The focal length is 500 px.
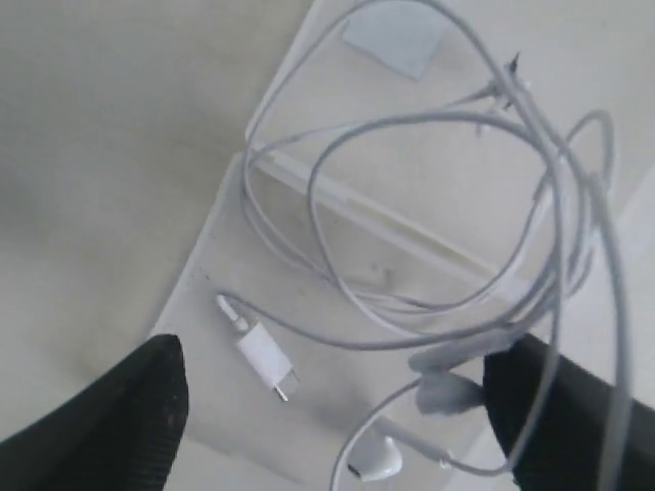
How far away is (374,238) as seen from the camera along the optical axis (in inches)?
5.90

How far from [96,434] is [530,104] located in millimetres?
130

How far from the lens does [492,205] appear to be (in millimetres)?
147

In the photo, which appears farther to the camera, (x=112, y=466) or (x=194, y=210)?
(x=194, y=210)

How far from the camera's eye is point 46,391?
0.541ft

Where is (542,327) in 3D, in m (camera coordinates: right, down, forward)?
(0.067, 0.031, 0.156)

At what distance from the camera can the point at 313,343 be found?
0.515 feet

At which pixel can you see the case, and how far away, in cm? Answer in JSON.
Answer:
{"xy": [205, 408], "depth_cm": 16.3}

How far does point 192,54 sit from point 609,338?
0.150 metres

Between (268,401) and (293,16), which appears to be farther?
(268,401)

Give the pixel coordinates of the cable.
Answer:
[330,263]

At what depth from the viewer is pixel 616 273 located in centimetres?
15.0

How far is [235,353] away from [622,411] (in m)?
0.110

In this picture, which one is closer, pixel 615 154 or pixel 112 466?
pixel 112 466

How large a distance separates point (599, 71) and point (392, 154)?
0.198 ft

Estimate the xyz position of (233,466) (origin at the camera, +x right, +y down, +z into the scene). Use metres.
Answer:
(-0.030, 0.079, 0.166)

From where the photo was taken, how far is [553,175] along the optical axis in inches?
5.71

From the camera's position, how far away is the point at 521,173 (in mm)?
145

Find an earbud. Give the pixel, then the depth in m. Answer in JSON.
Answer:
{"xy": [375, 460], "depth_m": 0.163}

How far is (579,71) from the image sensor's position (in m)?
0.140
